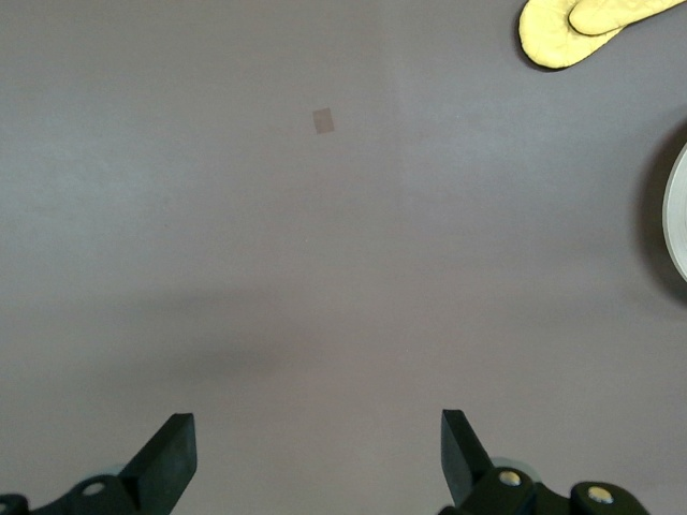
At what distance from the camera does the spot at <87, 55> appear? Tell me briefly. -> 53.0 cm or so.
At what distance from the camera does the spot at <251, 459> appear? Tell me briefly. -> 60.7 cm or so.
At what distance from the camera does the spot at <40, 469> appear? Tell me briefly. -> 60.7 cm or so.
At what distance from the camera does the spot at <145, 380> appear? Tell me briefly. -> 58.9 cm or so.
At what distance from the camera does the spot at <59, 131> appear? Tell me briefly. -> 54.2 cm or so.
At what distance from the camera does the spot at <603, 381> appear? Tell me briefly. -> 59.4 cm or so.
